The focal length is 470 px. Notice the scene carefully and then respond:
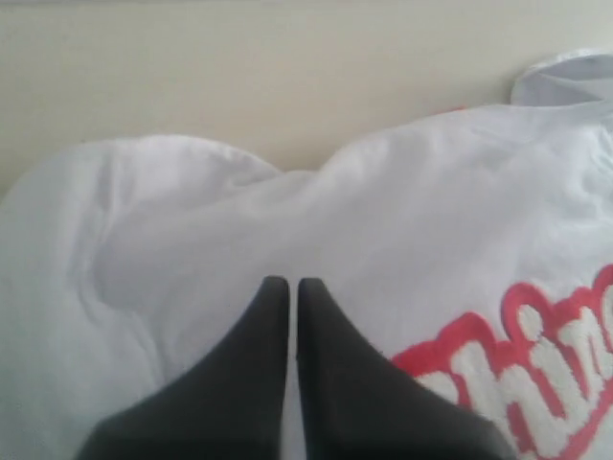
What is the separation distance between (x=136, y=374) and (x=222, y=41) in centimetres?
13.2

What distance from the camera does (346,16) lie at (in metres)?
0.238

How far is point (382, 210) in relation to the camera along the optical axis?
0.587 ft

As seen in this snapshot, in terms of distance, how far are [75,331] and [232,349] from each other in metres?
0.065

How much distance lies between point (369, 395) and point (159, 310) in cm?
9.5

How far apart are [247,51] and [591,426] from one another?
243 mm

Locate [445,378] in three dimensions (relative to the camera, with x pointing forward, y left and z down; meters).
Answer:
(0.195, -0.058, 0.070)

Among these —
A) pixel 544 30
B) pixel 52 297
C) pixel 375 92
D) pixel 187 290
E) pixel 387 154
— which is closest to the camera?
pixel 52 297

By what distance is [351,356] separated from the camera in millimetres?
77

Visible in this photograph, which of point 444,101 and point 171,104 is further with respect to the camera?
point 444,101

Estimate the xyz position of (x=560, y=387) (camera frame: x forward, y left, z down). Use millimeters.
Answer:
(227, -122, 86)

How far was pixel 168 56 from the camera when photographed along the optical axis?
0.594 ft

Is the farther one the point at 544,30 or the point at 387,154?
the point at 544,30

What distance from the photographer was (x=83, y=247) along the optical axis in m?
0.130

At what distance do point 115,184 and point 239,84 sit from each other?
77 mm

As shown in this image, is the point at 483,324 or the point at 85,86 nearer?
the point at 85,86

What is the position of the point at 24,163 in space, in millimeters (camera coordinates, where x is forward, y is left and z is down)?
(145, 85, -13)

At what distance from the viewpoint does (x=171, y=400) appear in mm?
62

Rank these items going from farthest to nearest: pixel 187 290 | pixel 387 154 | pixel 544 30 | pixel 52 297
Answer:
pixel 544 30, pixel 387 154, pixel 187 290, pixel 52 297

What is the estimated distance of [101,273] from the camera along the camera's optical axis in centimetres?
13.3

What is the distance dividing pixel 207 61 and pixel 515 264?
175 millimetres

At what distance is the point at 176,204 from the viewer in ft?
0.488

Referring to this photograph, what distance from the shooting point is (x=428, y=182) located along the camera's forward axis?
7.55 inches
